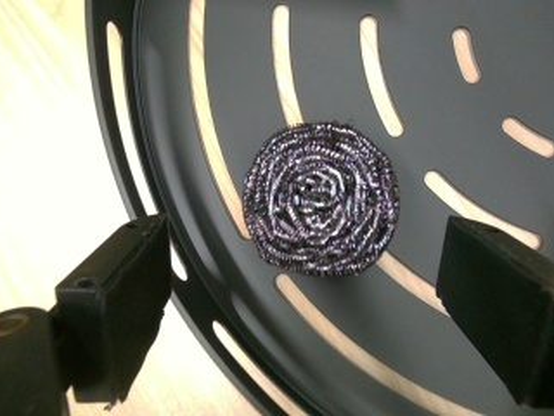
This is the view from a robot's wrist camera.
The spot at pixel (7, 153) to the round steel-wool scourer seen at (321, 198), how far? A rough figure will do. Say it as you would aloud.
Sixteen centimetres.

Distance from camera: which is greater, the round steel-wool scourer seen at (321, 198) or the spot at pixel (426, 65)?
The spot at pixel (426, 65).

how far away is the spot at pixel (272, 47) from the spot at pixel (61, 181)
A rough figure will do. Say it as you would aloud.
Twelve centimetres.

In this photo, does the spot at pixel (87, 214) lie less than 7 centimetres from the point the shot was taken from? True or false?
False.

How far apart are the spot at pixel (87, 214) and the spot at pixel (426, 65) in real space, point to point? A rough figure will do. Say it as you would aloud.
Seventeen centimetres.

